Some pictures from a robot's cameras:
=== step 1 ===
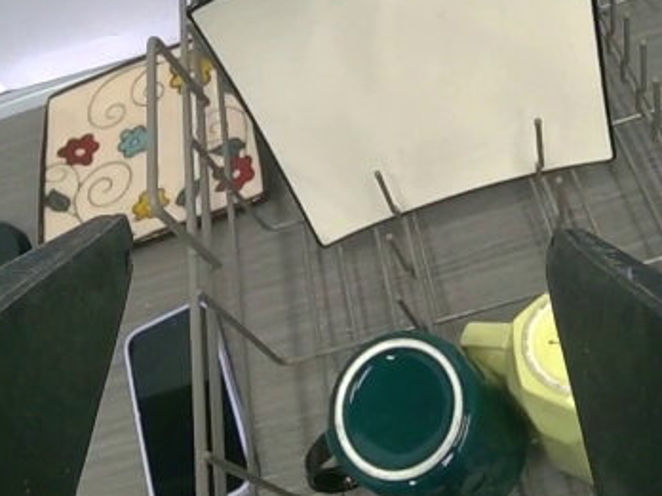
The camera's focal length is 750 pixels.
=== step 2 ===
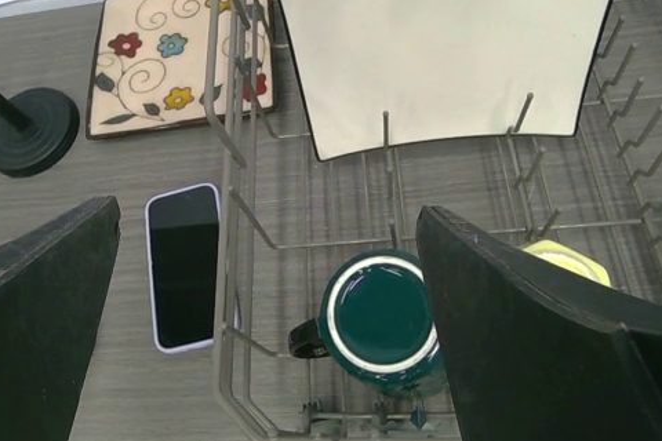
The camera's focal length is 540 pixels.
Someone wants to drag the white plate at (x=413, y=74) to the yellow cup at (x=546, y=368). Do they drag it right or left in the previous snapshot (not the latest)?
Right.

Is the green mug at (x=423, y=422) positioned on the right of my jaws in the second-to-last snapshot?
Yep.

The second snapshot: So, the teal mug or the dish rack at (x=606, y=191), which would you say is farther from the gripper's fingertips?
The dish rack.

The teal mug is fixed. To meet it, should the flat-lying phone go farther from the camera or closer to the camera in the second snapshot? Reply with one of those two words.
Closer.

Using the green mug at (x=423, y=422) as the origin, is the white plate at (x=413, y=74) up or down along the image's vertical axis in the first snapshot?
Up.

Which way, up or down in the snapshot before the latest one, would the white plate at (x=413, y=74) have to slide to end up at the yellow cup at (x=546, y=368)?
Down.

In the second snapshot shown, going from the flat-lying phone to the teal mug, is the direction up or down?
Down.

